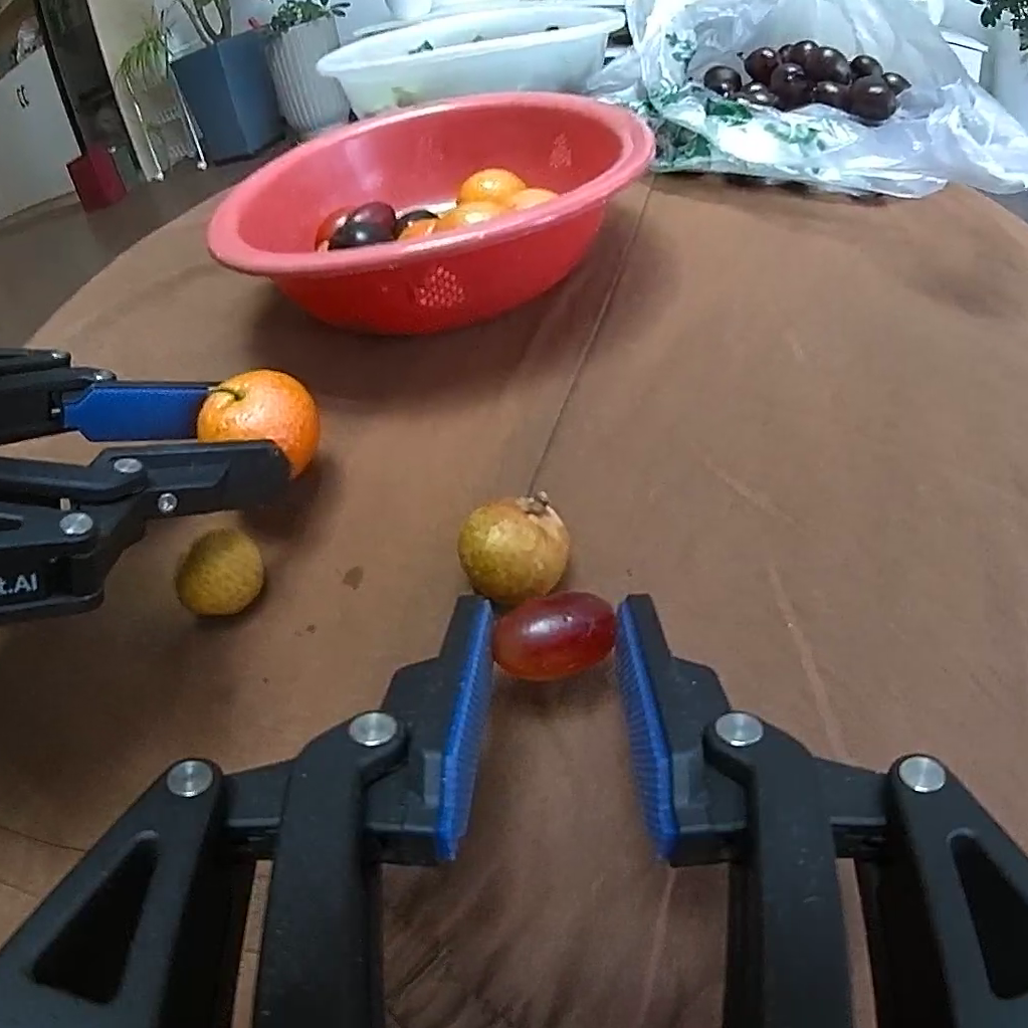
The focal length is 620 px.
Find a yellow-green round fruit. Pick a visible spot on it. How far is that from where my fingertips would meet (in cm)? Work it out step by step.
Where the fingertips would meet: at (556, 629), depth ≈ 12.9 cm
Yellow-green round fruit: at (515, 549), depth ≈ 14.2 cm
Forward = object depth - fingertip depth = 14.2 - 12.9 = 1.3 cm
Right of the fingertips ≈ -1.0 cm
Down from the fingertips ≈ -1.6 cm
Distance = sqrt(forward^2 + right^2 + down^2) = sqrt(1.3^2 + (-1.0)^2 + (-1.6)^2) = 2.3 cm
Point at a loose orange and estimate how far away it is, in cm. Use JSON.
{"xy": [258, 419], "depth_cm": 16.1}
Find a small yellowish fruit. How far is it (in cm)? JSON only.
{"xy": [219, 569], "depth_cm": 15.0}
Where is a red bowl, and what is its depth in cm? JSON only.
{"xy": [439, 293], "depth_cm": 20.8}
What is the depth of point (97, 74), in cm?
195.6
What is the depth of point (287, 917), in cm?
4.4
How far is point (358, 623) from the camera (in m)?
0.156
